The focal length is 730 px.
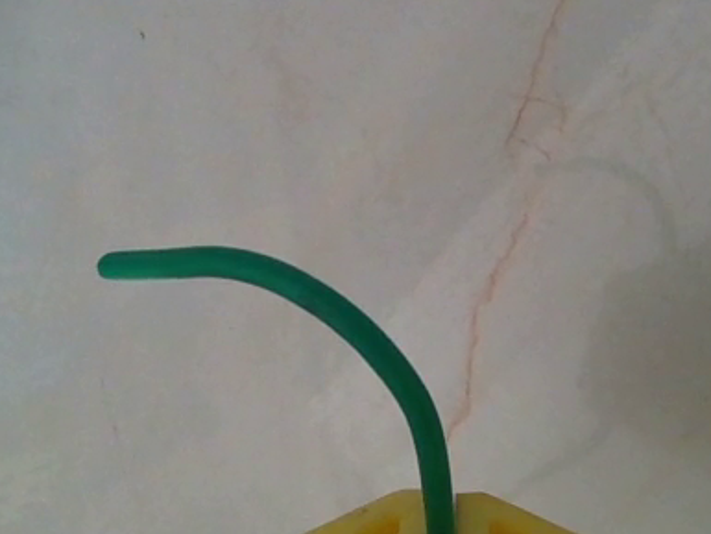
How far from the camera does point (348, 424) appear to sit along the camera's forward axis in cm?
14.0

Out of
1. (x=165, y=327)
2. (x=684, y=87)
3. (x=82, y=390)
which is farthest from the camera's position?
(x=82, y=390)

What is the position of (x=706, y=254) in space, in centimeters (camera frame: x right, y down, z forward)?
(4.8, -0.2, 9.4)

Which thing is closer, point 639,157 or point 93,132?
point 639,157

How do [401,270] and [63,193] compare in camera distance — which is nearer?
[401,270]

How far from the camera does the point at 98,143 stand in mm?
166

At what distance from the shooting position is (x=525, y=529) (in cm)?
7.9

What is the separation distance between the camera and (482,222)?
0.11 m

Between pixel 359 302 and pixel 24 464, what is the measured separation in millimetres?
136

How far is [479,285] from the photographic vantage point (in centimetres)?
11.7

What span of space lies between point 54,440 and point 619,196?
0.549 ft

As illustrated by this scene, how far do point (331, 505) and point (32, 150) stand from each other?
0.361 ft

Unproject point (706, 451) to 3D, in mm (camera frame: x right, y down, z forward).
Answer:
(51, 27, 99)

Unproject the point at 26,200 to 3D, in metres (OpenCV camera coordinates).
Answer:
(-0.080, -0.016, 0.188)

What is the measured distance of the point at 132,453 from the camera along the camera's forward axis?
18.4 centimetres

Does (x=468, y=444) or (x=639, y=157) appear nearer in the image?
(x=639, y=157)

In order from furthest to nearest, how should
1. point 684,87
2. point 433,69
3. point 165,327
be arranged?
1. point 165,327
2. point 433,69
3. point 684,87

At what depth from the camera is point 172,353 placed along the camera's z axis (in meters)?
0.17

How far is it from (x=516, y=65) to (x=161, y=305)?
9.7 centimetres

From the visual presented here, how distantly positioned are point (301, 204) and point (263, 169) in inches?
0.43

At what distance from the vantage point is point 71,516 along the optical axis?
208mm

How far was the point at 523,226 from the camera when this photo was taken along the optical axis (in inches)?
4.32

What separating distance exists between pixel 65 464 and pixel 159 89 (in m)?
0.11
